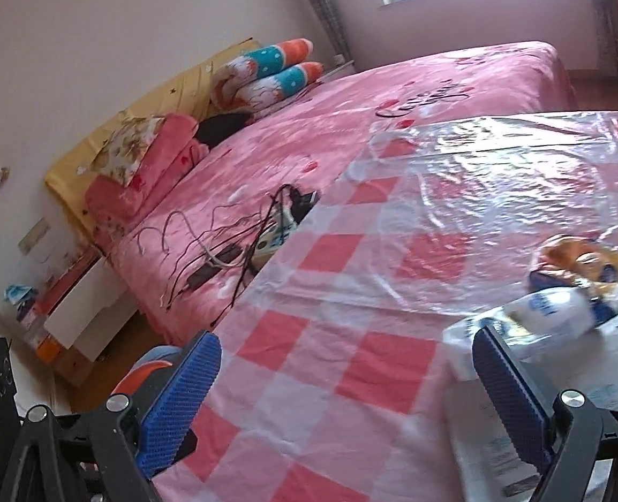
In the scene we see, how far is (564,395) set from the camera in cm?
6.0

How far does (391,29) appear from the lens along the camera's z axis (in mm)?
2297

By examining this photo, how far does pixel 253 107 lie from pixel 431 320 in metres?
1.985

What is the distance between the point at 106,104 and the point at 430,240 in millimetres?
2240

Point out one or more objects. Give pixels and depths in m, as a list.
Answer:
- white packaging (560, 358): 0.126 m

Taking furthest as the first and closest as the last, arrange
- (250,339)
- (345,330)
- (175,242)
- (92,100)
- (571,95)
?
(92,100) → (571,95) → (175,242) → (250,339) → (345,330)

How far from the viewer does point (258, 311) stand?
0.323 m

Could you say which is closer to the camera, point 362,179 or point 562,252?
point 562,252

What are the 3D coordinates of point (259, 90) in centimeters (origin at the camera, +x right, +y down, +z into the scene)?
(-32.9, -99.6, 188.1)

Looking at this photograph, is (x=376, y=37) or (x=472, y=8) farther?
(x=376, y=37)

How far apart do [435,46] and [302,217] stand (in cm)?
253.9

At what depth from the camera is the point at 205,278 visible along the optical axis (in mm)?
653

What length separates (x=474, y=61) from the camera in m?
1.057

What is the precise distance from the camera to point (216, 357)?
113 mm

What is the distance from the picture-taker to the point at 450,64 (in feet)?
3.807

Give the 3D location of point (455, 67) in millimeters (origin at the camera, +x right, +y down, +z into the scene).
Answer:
(574, -749, 1092)

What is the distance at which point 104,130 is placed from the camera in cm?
170.7

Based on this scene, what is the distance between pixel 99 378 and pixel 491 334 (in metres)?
1.952
